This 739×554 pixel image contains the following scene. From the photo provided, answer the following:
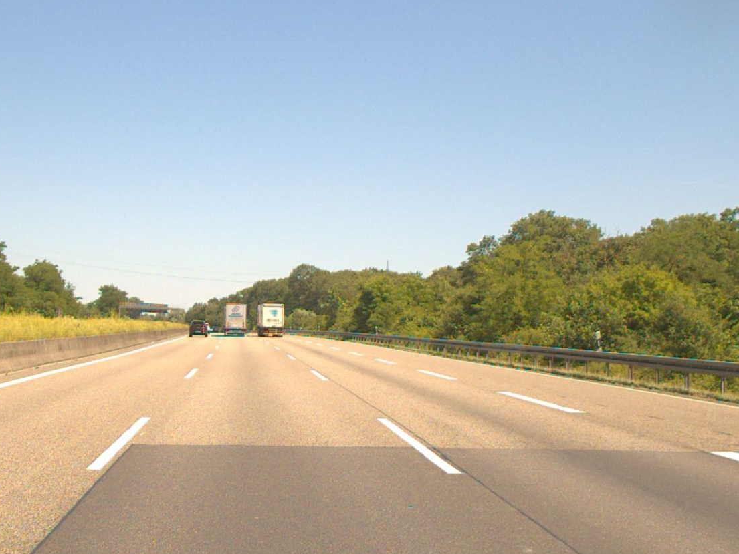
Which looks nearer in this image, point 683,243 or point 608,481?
point 608,481

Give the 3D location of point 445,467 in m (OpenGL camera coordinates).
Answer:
(0.80, -1.92, -11.46)

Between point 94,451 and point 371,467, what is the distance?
3269mm

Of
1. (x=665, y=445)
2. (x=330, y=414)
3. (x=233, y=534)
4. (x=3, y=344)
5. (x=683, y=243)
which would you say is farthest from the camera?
(x=683, y=243)

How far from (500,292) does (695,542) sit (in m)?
48.1

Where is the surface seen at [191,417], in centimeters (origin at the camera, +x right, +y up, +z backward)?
(-282, -212, -1690)

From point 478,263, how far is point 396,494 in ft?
156

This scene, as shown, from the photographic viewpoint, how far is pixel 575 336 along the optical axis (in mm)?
42946

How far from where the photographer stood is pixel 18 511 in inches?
325

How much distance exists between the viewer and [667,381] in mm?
28895

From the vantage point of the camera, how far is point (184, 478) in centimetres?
1037

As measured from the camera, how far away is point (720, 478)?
11.3 m

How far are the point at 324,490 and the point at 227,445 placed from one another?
3.56 meters

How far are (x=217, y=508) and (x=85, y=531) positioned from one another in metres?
1.43

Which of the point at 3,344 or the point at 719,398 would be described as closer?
the point at 719,398

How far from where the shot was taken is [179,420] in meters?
16.3

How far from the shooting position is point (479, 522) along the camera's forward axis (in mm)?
8346

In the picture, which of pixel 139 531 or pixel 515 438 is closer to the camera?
pixel 139 531

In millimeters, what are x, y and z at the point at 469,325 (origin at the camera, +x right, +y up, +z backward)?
(5895, -2776, -64361)

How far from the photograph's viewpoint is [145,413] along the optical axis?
688 inches

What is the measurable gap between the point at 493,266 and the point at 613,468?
44734mm

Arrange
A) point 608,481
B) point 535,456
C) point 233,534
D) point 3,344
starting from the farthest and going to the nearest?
1. point 3,344
2. point 535,456
3. point 608,481
4. point 233,534

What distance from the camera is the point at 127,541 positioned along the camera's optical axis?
7310 millimetres
